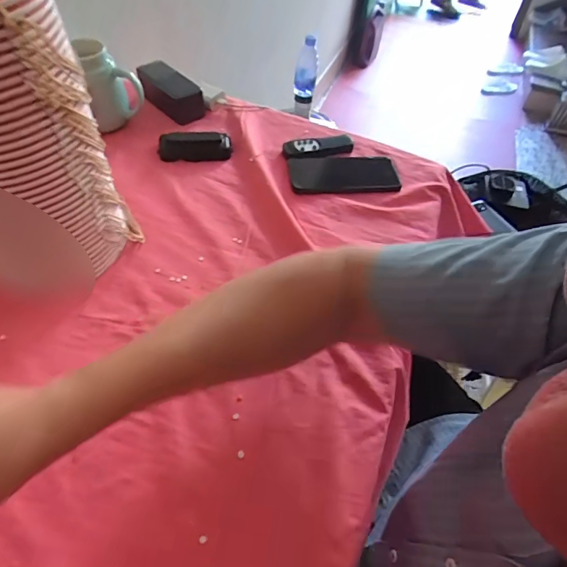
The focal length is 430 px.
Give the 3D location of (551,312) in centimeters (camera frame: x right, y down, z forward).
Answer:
(16.8, 1.8, 27.0)

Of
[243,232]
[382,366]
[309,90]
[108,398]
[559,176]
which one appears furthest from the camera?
[559,176]

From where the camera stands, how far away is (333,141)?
70.4 centimetres

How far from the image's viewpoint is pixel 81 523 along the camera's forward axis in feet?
1.143

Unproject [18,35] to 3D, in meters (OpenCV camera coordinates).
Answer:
(-0.189, -0.178, 0.309)

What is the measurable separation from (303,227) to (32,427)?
1.311 ft

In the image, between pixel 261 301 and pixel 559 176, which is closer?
pixel 261 301

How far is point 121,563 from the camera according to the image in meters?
0.333

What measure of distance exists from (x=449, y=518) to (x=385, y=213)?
39.1 centimetres

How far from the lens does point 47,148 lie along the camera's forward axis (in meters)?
0.378

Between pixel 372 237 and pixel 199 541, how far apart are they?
0.406 meters

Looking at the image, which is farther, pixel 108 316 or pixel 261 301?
pixel 108 316

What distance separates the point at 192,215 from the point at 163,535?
1.226 ft

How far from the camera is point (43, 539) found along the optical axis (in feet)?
1.114

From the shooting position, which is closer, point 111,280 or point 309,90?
point 111,280

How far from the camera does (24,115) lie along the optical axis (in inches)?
13.74

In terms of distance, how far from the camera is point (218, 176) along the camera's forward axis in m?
0.635

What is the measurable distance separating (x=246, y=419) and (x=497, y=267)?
25.8cm

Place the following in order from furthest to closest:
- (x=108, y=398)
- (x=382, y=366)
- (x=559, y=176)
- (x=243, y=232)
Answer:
(x=559, y=176)
(x=243, y=232)
(x=382, y=366)
(x=108, y=398)

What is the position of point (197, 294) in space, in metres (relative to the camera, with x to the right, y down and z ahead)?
(-0.100, 0.013, 0.502)

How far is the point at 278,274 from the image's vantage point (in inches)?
13.65

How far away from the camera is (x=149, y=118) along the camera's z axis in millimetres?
706

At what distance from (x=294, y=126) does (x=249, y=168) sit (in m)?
0.159
